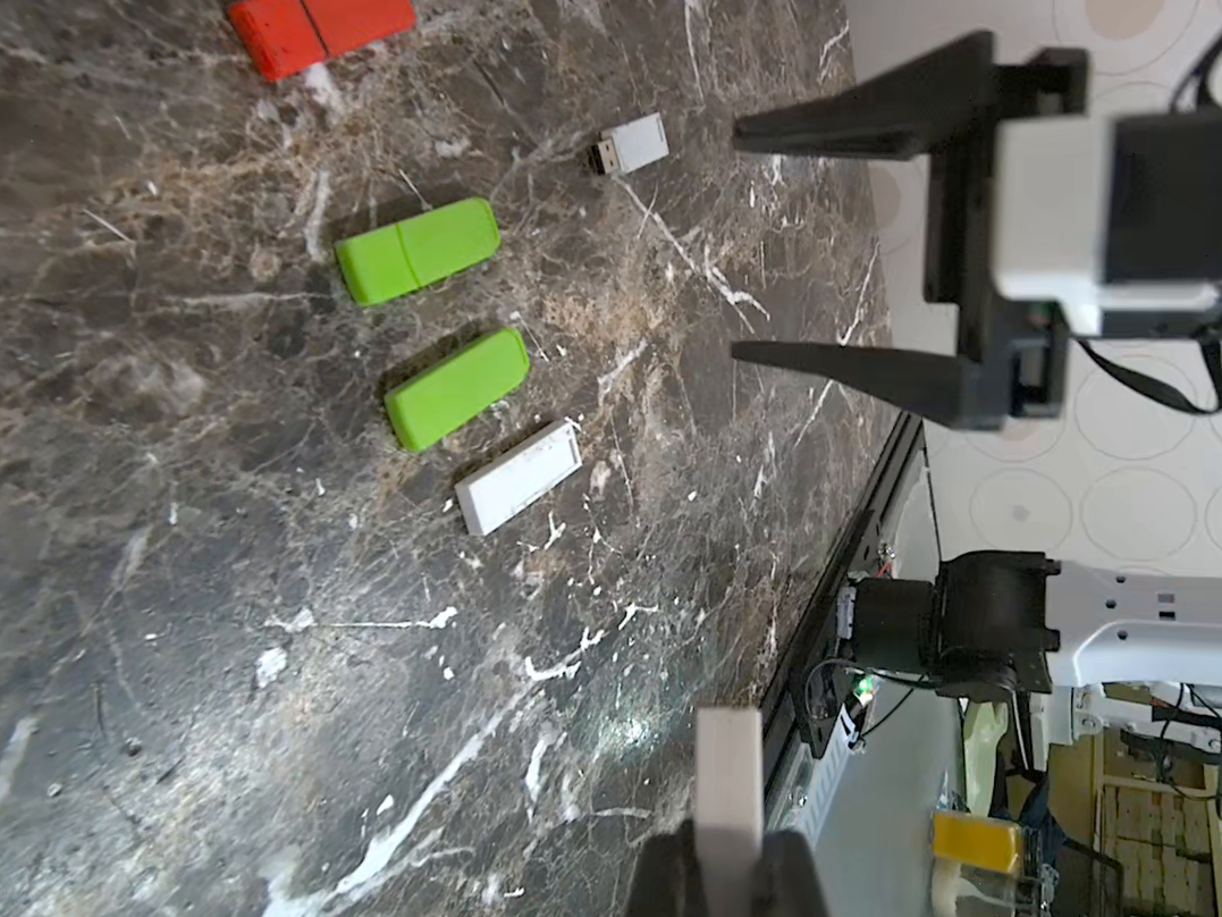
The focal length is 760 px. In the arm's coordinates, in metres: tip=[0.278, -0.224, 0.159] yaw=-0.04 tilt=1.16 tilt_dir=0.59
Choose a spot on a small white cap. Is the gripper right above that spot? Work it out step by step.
Small white cap: at (729, 773)
Where the gripper would land: (117, 726)
Gap right in the image ≈ -0.005 m (measured in the arm's xy plane; from this camera angle, the point appears right of the landing spot)
Gap up in the image ≈ 0.013 m (measured in the arm's xy plane; from this camera angle, the point appears below the landing spot)
Image right, in the arm's axes = (cos(yaw), sin(yaw)) = (cos(-0.04), sin(-0.04)) = (0.999, -0.040)
Image up, in the arm's axes = (-sin(yaw), cos(yaw)) = (0.040, 0.999)
Move = gap right * image right + gap up * image up = -0.005 * (0.999, -0.040) + 0.013 * (0.040, 0.999) = (-0.004, 0.013) m
Target = tip + move = (0.278, -0.224) + (-0.004, 0.013) = (0.274, -0.211) m
Distance to move = sqrt((-0.004)^2 + 0.013^2) = 0.014 m
Lined up (within 0.02 m)? 0.014 < 0.02, so yes
